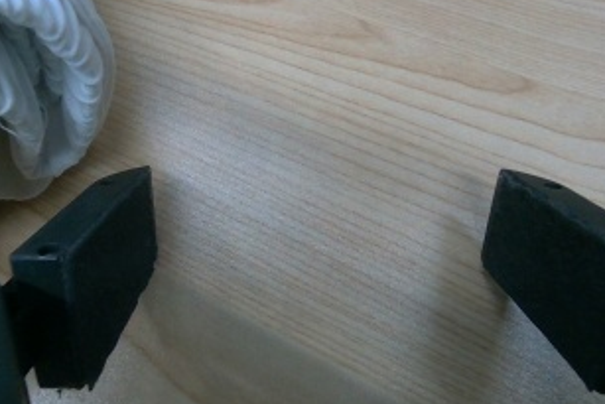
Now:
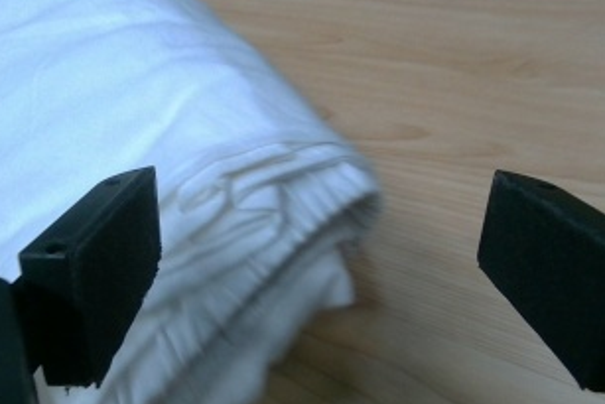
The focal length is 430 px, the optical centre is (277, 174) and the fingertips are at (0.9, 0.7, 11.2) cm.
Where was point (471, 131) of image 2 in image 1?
[339, 3]
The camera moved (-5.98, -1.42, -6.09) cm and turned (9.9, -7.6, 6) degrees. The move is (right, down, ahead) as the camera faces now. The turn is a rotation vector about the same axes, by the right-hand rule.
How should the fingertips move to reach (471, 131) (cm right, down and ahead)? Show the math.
Match in image 1: (339, 3)
Lens distortion: small
Corrected for the turn = (339, 3) rotated by (-9.9, 7.6, -6) degrees = (380, 73)
Shift in x = 380 - 471 = -91 px
Pixels from centre = 380 - 277 = 103 px
Depth = (focal length × move right - pixels from centre × move ahead) / shift = (430 × (-5.98) - 103 × (-6.09)) / (-91) = (-2571.4 - (-627.27)) / (-91) = -1944.13 / (-91) = 21.4 cm
Right of the camera = (x - centre x) × depth / focal length = (471 - 277) × 21.4 / 430 = 9.7 cm
Down from the camera = (y - centre y) × depth / focal length = (131 - 174) × 21.4 / 430 = -2.1 cm
Offset = (right, down, depth) - fingertips = (9.7, -2.1, 21.4) - (0.9, 0.7, 11.2) = (8.8, -2.8, 10.2) cm
Between the fingers? no
